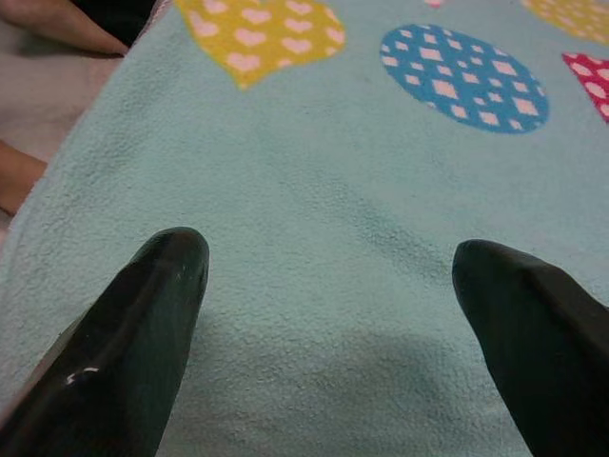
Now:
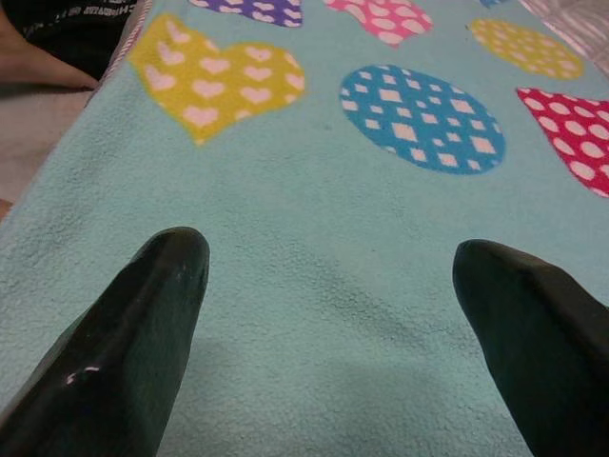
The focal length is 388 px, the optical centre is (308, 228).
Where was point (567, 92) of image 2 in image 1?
out of view
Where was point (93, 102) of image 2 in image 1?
[142, 40]
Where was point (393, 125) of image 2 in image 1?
[433, 82]
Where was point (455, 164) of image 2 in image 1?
[496, 122]
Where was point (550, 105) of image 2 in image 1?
[598, 71]
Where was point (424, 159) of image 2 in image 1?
[465, 116]
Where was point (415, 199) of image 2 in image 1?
[455, 152]
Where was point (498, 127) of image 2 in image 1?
[541, 90]
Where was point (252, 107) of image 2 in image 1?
[293, 56]
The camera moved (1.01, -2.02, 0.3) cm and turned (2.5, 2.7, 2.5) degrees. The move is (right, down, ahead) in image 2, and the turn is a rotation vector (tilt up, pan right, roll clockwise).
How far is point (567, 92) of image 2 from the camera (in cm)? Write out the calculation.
Match in image 1: out of view, so can't triangulate
Depth: about 38.4 cm
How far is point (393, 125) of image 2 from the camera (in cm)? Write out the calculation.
Match in image 1: (433, 82)
Lens distortion: small
Corrected for the turn = (433, 82) rotated by (-2.5, -2.7, -2.5) degrees = (405, 98)
Shift in y = 98 - 125 = -27 px
Pixels from centre = 98 - 228 = -130 px
Depth = (focal length * move down - pixels from centre * move ahead) / shift = (388 * (-2.02) - (-130) * 0.3) / (-27) = (-783.76 - (-39)) / (-27) = -744.76 / (-27) = 27.6 cm
